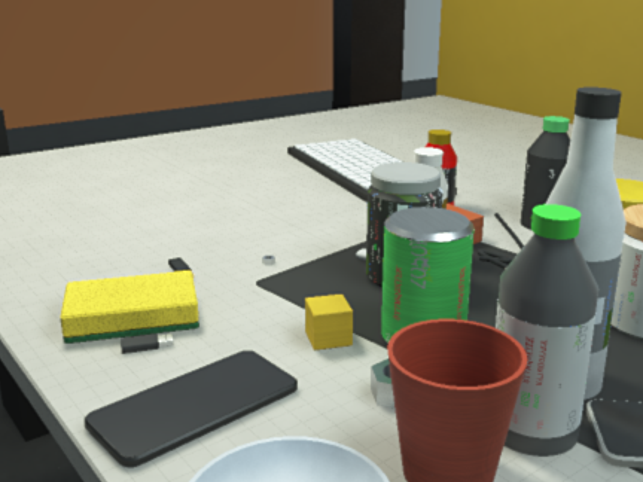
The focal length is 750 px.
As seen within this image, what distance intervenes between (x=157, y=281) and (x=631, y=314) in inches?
16.90

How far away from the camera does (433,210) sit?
25.14 inches

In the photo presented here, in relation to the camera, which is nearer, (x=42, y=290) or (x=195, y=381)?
(x=195, y=381)

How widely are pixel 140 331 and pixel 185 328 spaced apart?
0.038 m

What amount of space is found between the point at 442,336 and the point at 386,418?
8.8 cm

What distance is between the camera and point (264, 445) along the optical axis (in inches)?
18.99

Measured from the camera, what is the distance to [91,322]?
0.650 m

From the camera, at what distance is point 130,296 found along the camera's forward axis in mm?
677

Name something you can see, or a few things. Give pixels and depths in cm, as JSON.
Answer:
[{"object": "can", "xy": [424, 268], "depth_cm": 59.3}, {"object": "sponge", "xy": [128, 307], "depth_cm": 65.8}, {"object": "cup", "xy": [450, 418], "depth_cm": 43.1}]

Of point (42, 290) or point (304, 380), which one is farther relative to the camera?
point (42, 290)

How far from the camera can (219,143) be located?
1301 mm

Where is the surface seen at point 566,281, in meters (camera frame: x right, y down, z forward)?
(0.154, 0.026, 0.463)

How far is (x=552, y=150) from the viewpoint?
2.839ft

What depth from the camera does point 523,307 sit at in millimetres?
472

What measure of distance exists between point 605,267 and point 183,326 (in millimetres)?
360

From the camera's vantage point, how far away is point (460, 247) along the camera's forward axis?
59.3cm

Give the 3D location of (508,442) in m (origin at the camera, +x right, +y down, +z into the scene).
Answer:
(0.128, 0.138, 0.510)
